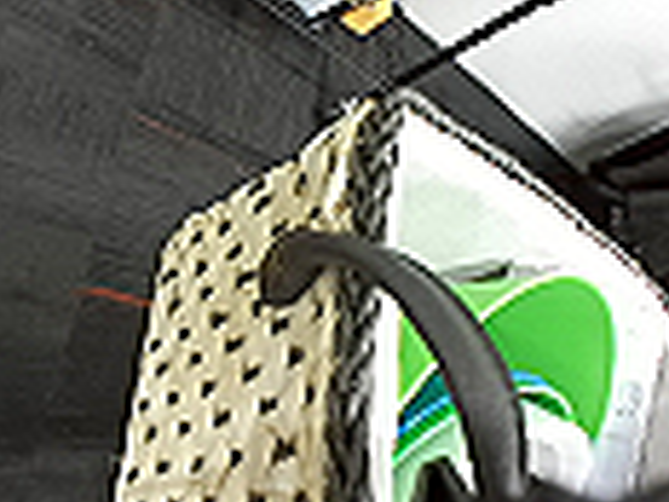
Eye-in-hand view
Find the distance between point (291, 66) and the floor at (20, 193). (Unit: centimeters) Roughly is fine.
About 68 centimeters, straight-line.
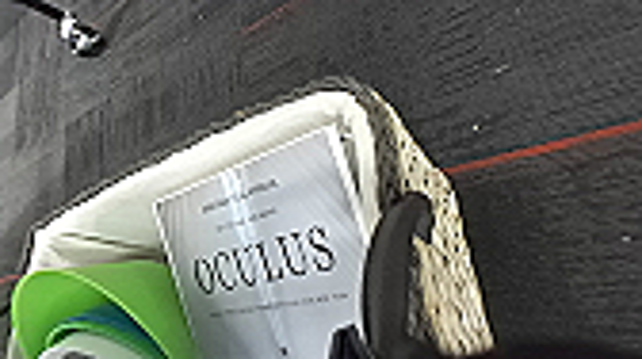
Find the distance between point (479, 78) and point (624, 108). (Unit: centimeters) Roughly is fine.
About 13 centimeters, straight-line.
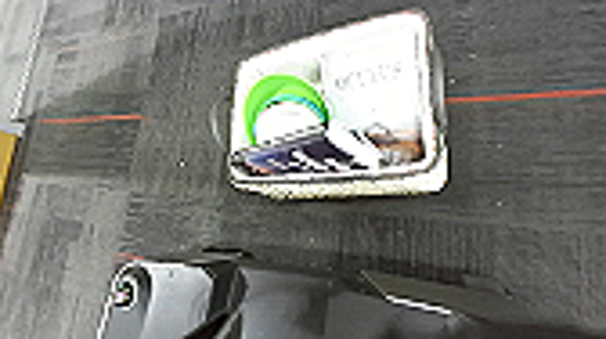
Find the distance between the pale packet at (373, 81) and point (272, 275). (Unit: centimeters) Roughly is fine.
About 39 centimeters, straight-line.
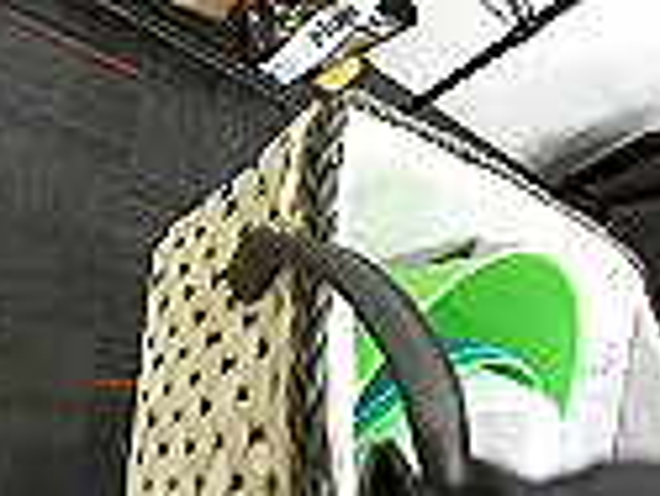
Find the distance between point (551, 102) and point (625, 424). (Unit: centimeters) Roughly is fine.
About 143 centimeters, straight-line.
